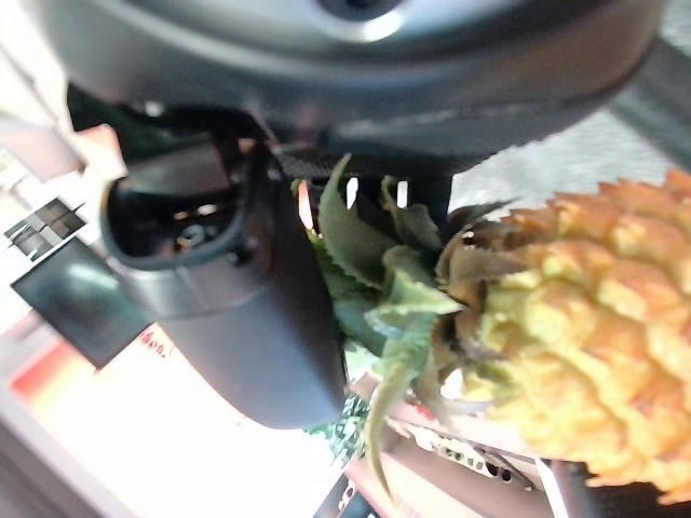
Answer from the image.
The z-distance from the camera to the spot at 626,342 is 8.5 centimetres.
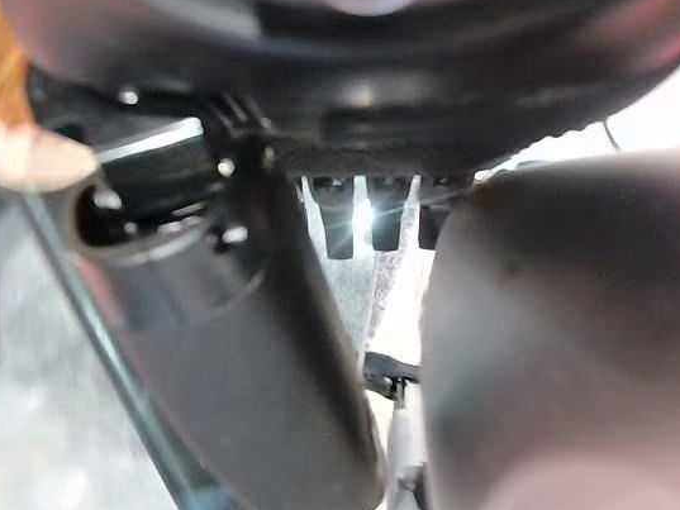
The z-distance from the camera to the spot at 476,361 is 14.6 centimetres.
